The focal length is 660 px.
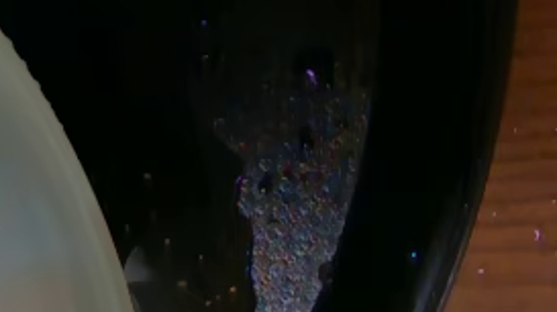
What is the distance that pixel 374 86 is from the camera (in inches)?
5.51

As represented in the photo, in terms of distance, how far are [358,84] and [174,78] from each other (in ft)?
0.120

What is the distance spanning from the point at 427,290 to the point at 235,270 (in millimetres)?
38

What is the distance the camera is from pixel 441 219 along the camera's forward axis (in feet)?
0.437

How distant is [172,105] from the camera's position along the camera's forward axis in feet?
0.432

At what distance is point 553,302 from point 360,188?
0.058 meters

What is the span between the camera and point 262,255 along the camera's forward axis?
143 millimetres

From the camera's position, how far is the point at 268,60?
13.4 centimetres

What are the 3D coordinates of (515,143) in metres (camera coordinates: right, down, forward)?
(0.049, -0.002, 0.155)

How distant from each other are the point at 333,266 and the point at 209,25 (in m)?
0.057

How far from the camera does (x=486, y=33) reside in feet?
0.420

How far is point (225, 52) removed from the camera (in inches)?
5.20

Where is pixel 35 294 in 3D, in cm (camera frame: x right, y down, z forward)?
(-4.1, 2.4, 10.7)

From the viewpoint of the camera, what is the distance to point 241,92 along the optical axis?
134 mm

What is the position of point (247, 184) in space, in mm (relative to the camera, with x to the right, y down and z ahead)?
(-7, 6, 139)

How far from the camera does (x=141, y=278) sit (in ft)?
0.453
